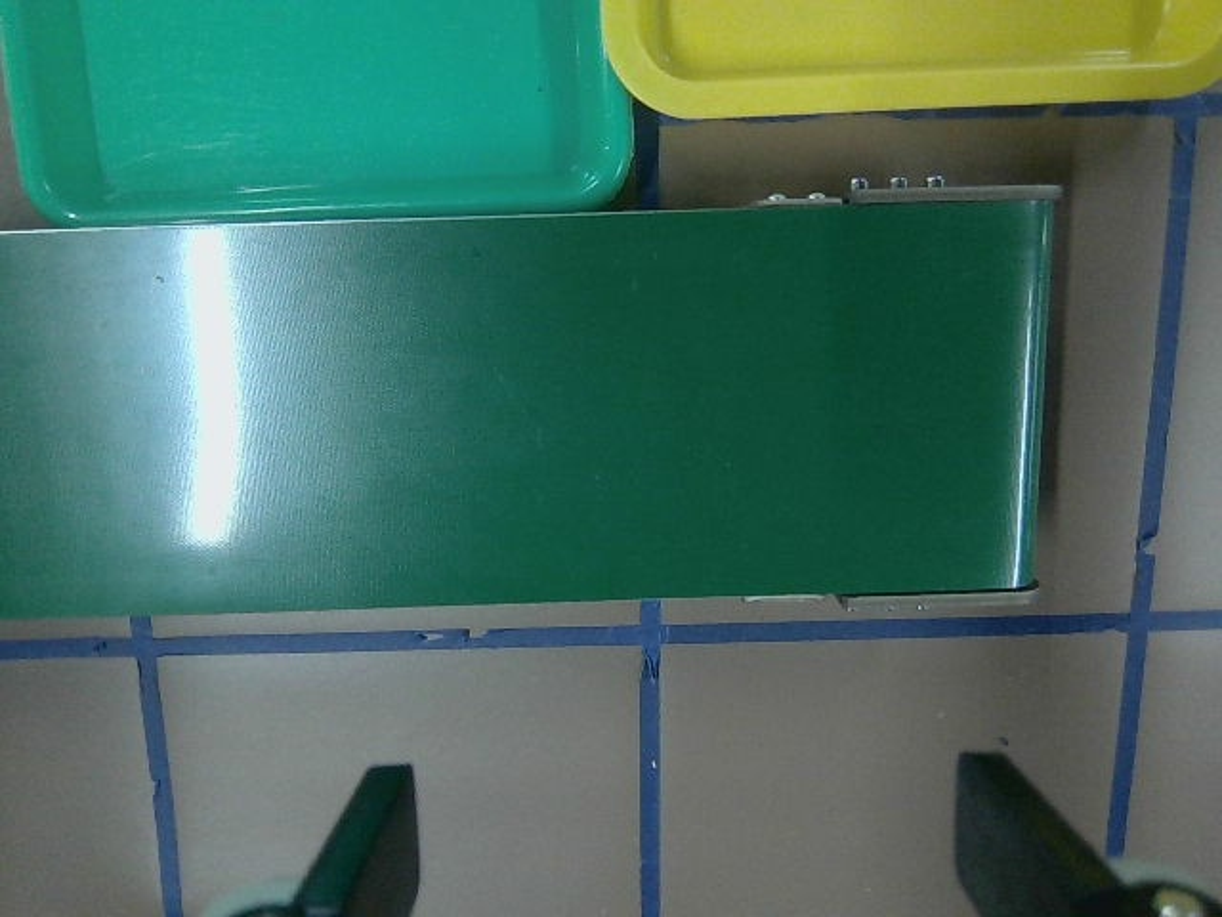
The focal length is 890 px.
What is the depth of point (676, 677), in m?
0.434
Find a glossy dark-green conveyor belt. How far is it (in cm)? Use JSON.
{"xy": [766, 400], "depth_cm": 33.8}
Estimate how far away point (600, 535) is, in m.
0.347
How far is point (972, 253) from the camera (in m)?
0.327
